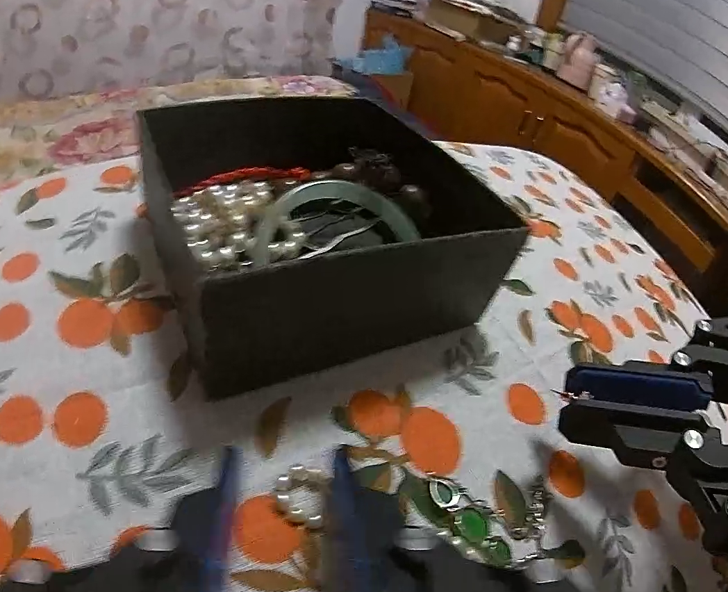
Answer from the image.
> I want to know how far the spot at 146,554 is from the spot at 413,333.
a: 6.3 centimetres b: 12.8 centimetres c: 3.1 centimetres
b: 12.8 centimetres
> Find the distance between the spot at 79,483 and the spot at 151,243.
a: 8.3 centimetres b: 11.9 centimetres
b: 11.9 centimetres
> Kindly provide the distance between the spot at 377,19 and the spot at 409,381.
a: 780.5 centimetres b: 225.9 centimetres c: 419.9 centimetres d: 1450.5 centimetres
b: 225.9 centimetres
> Which object lies further away from the lens, the spot at 294,536 or the spot at 409,381?
a: the spot at 409,381 b: the spot at 294,536
a: the spot at 409,381
> Which is the more faraway one, the spot at 79,483 or the spot at 151,243?
a: the spot at 151,243 b: the spot at 79,483
a: the spot at 151,243
